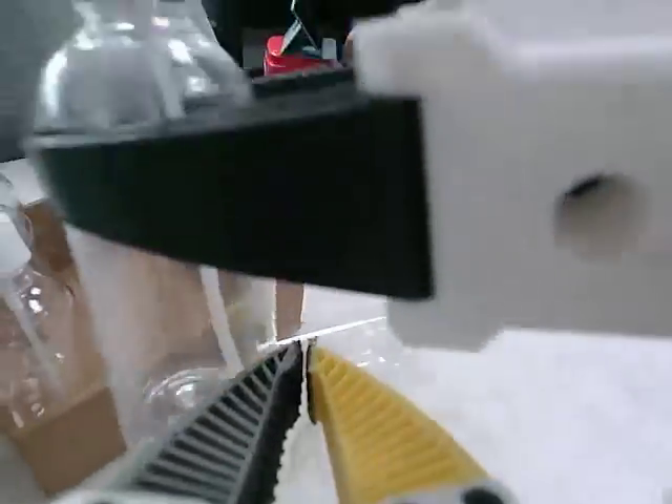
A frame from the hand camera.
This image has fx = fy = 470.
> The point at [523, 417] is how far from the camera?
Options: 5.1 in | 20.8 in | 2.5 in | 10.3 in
10.3 in
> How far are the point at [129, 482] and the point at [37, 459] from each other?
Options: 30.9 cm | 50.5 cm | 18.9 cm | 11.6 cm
18.9 cm
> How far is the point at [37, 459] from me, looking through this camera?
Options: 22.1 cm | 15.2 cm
22.1 cm
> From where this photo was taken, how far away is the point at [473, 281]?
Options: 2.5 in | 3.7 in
2.5 in
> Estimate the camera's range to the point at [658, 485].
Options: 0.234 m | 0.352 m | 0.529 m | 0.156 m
0.234 m
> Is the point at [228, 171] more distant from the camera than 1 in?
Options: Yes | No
Yes
